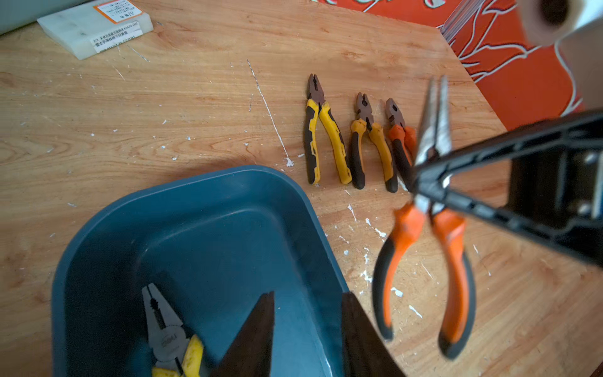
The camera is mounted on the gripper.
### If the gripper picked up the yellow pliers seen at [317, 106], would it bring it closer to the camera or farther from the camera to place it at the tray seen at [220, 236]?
closer

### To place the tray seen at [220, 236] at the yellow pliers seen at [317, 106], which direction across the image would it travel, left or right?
right

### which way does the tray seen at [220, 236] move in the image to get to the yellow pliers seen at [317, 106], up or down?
up

